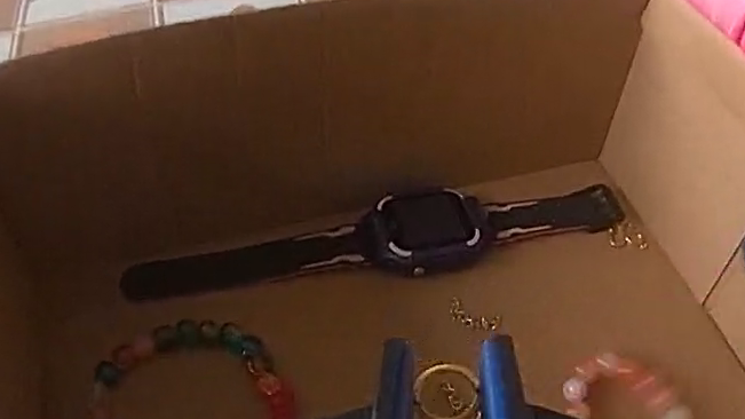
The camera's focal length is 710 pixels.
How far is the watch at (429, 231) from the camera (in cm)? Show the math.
True size ≈ 23.8 cm
Endpoints: (124, 273), (621, 205)
Apparent size = sqrt((621 - 124)^2 + (273 - 205)^2) = 502 px
Depth = focal length * true size / apparent size = 710 * 23.8 / 502 = 33.7 cm
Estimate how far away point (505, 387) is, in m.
0.10
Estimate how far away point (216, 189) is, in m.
0.29
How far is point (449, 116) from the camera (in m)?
0.31
